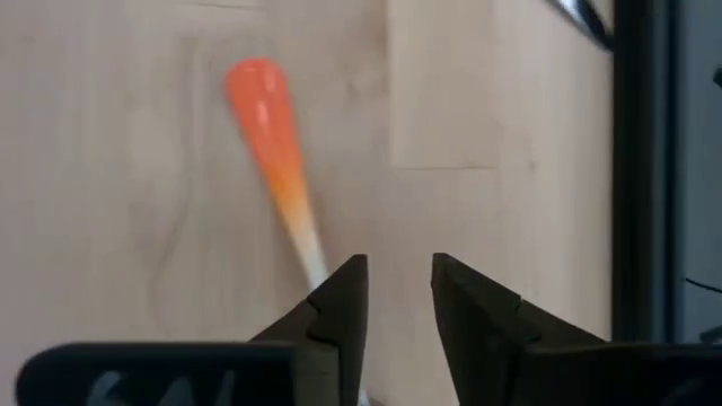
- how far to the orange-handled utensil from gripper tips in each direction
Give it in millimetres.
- 43 mm to the left; 27 mm up; 37 mm forward.
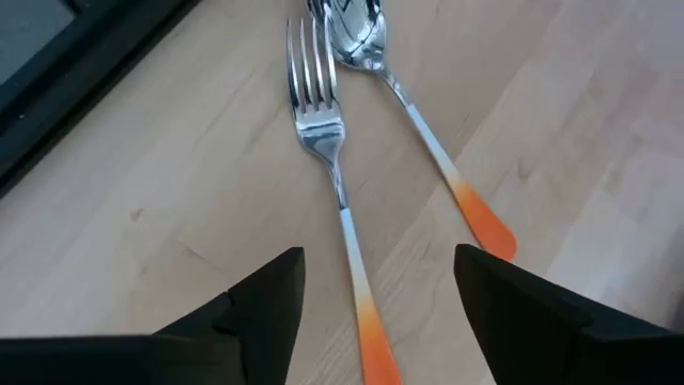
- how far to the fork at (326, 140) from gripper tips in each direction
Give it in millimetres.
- 20 mm to the left; 22 mm up; 78 mm forward.
